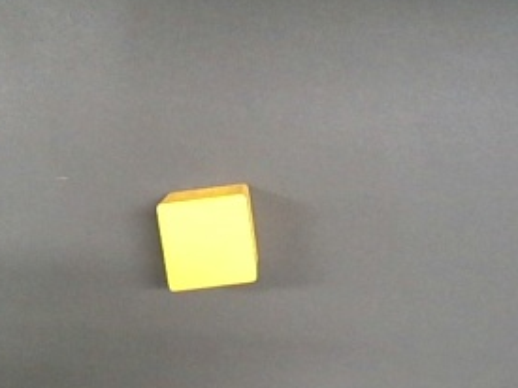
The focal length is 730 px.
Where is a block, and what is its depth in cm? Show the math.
Location: (206, 225)
Opposite edges: (162, 243), (254, 232)
Size in the image = √((254 - 162)² + (243 - 232)²) = 93 px
Actual size ≈ 5.0 cm
Depth = focal length · actual size / size in the image = 730 · 5.0 / 93 = 39.2 cm
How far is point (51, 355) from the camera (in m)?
0.470
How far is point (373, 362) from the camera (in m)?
0.460
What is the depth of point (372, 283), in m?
0.452
